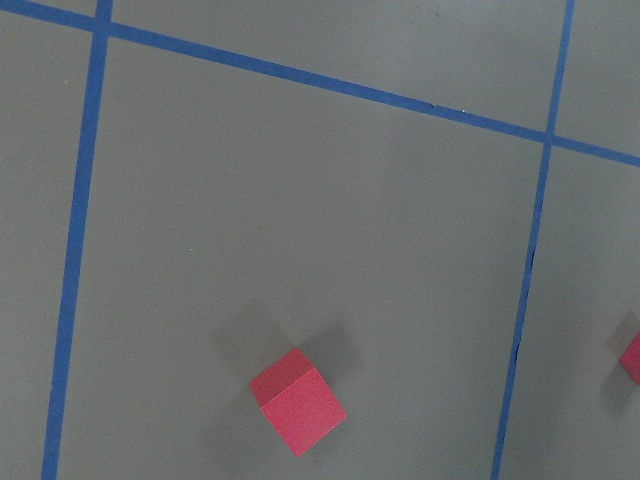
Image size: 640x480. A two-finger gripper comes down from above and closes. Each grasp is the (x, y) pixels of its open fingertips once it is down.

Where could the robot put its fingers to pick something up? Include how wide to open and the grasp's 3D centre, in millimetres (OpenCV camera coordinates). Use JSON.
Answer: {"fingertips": [[257, 425], [330, 369]], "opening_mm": 71, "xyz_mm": [-20, 124, 370]}

